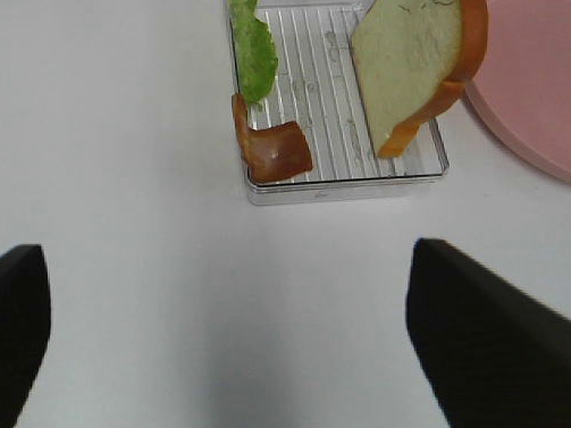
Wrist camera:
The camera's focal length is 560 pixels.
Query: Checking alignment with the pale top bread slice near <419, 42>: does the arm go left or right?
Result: Right
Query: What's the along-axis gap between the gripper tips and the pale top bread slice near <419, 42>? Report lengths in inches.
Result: 9.9 inches
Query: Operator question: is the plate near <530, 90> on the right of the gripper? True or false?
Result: True
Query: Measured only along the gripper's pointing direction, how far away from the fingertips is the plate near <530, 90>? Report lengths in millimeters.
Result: 328 millimeters
